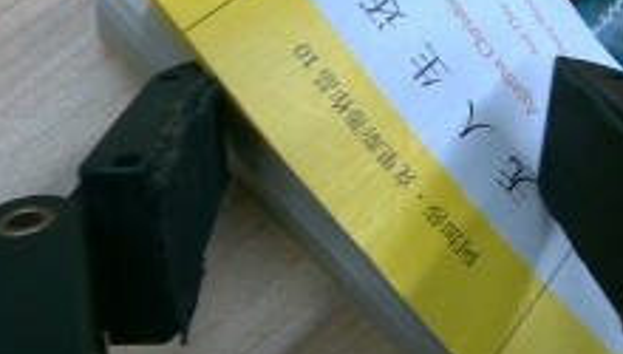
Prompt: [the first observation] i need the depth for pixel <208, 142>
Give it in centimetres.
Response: 8.3

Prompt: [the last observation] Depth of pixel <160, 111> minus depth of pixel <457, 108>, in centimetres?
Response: -2.2

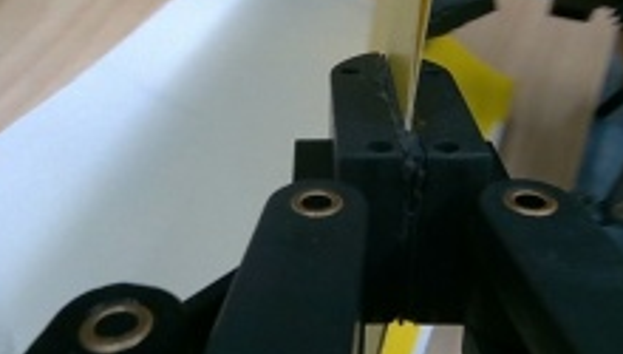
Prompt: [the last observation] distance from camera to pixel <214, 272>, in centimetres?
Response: 21.9

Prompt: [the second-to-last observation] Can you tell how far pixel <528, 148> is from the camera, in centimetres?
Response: 9.8

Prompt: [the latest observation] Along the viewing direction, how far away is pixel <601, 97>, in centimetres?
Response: 31.5

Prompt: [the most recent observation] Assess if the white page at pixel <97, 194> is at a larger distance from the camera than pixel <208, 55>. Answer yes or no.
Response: No.

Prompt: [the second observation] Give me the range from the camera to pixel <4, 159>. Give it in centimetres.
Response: 22.0

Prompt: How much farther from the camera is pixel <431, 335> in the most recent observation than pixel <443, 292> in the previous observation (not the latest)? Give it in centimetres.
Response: 13.5

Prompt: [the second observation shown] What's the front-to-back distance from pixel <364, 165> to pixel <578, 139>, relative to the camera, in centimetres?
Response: 20.8

